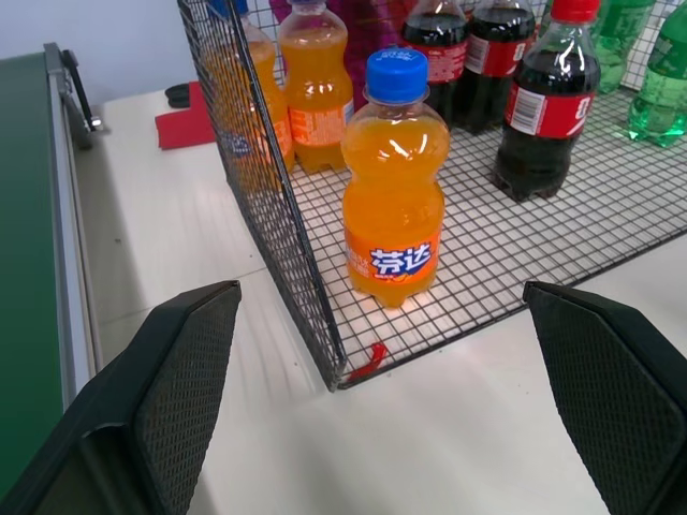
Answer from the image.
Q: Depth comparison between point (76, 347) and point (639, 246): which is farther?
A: point (639, 246)
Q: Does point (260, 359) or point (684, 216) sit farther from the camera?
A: point (684, 216)
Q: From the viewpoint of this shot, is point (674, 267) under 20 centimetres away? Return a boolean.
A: False
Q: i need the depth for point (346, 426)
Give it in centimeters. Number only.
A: 24
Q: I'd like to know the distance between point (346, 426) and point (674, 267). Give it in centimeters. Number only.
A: 26
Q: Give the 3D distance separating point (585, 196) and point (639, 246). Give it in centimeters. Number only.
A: 7
